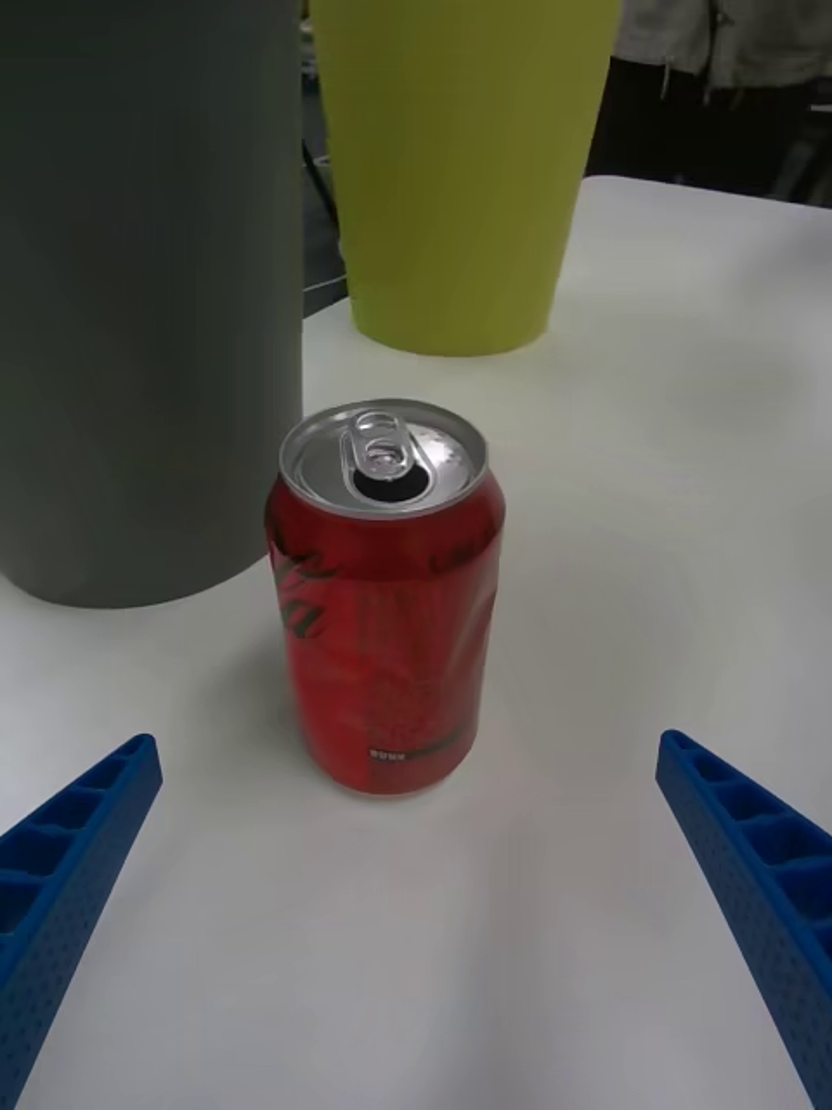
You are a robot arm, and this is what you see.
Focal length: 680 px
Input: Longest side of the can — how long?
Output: About 12.8 cm.
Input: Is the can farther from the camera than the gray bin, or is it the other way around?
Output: The gray bin.
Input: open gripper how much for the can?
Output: About 6.1 cm.
